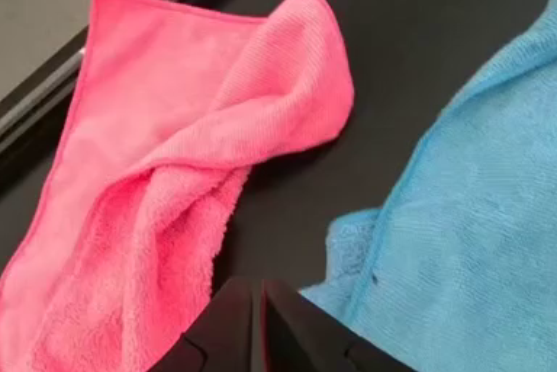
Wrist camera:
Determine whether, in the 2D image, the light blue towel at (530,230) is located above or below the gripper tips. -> The light blue towel at (530,230) appears above the gripper tips in the 2D image.
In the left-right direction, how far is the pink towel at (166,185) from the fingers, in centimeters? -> For the pink towel at (166,185): 3.7 cm to the left.
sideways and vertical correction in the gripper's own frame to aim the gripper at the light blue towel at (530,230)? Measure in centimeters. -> The alignment correction needed for the light blue towel at (530,230) in the tool frame is 14.8 cm to the right and 2.9 cm down.
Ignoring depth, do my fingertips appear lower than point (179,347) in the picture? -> No.
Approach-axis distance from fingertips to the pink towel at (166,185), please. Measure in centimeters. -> 15.9 cm forward.
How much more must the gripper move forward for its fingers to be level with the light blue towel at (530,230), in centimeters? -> Around 12.0 cm to go.
